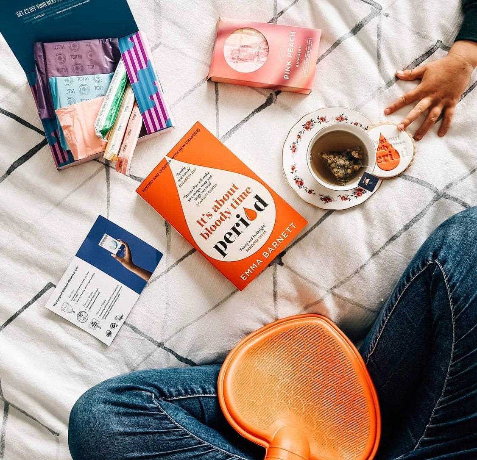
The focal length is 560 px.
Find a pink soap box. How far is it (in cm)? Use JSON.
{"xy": [265, 55], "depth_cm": 70.9}
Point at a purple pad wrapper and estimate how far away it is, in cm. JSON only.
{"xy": [71, 65], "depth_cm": 70.0}
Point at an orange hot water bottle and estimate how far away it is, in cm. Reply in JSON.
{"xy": [301, 392], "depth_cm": 71.7}
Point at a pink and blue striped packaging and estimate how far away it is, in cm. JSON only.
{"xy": [146, 84], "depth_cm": 71.1}
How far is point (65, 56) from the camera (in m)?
0.699
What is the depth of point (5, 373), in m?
0.748
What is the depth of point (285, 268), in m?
0.728
